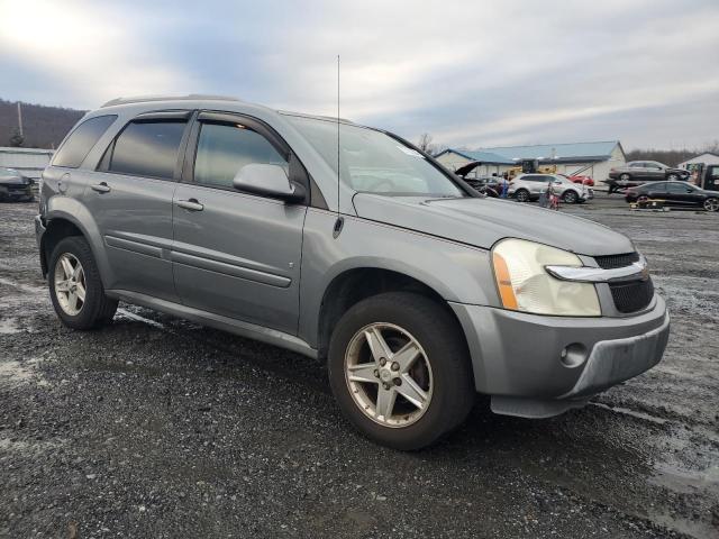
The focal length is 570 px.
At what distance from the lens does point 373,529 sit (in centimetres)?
225

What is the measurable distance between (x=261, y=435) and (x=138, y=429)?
65 cm

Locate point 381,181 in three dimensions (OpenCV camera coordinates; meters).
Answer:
(0.14, -0.55, 3.53)

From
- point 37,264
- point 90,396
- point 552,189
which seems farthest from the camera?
point 552,189

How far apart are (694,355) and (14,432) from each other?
15.9ft

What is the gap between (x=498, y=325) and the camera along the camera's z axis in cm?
252

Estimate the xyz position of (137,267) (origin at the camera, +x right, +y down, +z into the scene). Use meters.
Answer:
(-1.58, -0.01, 4.04)

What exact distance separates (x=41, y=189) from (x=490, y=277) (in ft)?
13.6

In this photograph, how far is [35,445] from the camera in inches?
111

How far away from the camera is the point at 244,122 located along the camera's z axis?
361 centimetres

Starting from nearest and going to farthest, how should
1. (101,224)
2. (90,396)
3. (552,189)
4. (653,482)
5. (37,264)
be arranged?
(653,482) → (90,396) → (101,224) → (37,264) → (552,189)

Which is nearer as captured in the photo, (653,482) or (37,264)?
(653,482)

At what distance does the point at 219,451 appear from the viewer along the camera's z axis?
2.81 m

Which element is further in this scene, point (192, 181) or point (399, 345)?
point (192, 181)

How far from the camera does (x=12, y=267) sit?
26.0 feet

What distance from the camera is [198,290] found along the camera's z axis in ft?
12.0

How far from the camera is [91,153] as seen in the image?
454 cm

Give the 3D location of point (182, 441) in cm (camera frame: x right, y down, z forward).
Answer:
(-90, 88, 290)

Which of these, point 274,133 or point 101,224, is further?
point 101,224

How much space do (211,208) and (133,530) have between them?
1930 mm

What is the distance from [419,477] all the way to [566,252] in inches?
49.3

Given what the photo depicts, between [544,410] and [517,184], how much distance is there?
105 ft

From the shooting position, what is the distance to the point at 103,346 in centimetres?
436
